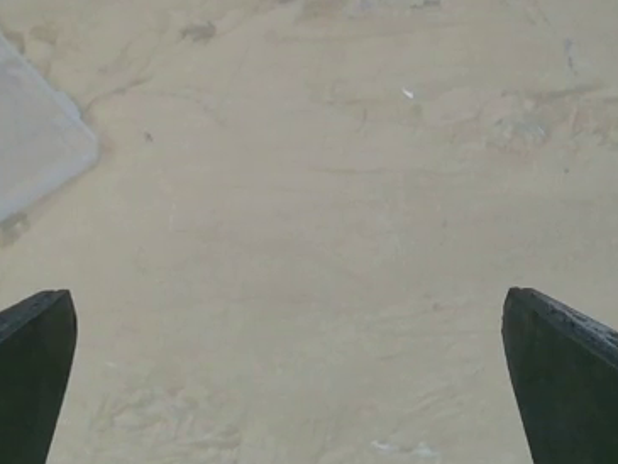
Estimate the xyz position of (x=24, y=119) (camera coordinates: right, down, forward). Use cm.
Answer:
(-16.8, -6.7, 42.7)

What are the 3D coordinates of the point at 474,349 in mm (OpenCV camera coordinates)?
(73, 51, 330)

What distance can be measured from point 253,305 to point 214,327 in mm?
21

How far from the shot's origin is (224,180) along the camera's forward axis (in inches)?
15.30

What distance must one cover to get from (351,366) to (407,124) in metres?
0.13

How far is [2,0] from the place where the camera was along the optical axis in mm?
478

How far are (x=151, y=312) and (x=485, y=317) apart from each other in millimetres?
158

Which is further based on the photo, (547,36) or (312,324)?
(547,36)

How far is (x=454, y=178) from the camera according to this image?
0.37 metres

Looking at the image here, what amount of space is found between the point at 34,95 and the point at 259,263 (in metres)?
0.19

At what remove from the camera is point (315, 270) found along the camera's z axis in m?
0.36

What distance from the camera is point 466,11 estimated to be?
41.8 cm

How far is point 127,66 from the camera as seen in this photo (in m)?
0.43

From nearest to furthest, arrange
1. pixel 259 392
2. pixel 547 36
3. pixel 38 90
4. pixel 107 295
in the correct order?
pixel 259 392 → pixel 107 295 → pixel 547 36 → pixel 38 90

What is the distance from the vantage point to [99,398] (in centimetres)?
34.4

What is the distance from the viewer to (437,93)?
394 millimetres

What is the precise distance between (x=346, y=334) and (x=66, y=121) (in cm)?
20.9

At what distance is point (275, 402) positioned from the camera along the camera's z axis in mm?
332

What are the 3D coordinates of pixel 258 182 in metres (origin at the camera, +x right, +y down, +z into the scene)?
(-0.027, -0.026, 0.385)

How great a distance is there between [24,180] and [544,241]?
10.95 inches

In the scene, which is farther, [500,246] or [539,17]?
[539,17]

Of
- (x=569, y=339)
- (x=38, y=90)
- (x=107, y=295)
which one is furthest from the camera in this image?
(x=38, y=90)

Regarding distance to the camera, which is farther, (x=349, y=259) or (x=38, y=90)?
(x=38, y=90)
